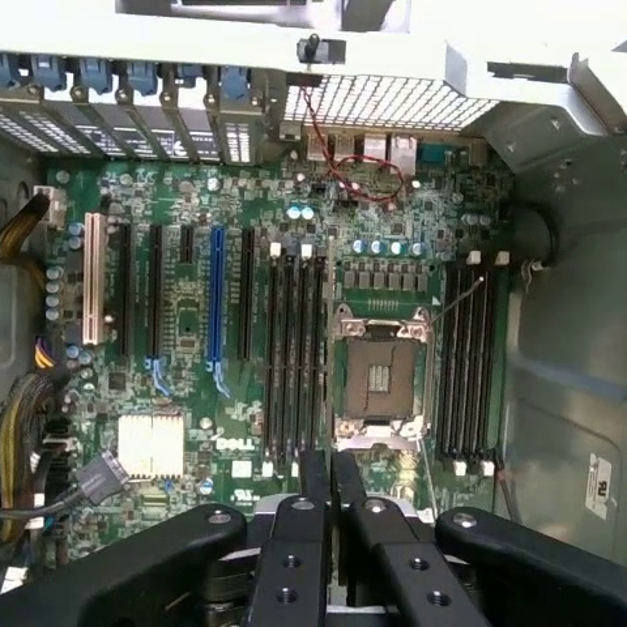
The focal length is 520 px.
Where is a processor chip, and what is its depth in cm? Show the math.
Pixel: (380, 365)
Endpoints: (377, 420), (382, 340)
Apparent size = √((382 - 377)² + (420 - 340)²) = 80 px
Real size ≈ 5.7 cm
Distance from the camera = focal length · real size / apparent size = 520 · 5.7 / 80 = 37.0 cm
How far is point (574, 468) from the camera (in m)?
0.293
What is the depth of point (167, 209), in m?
0.349
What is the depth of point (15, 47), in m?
0.193
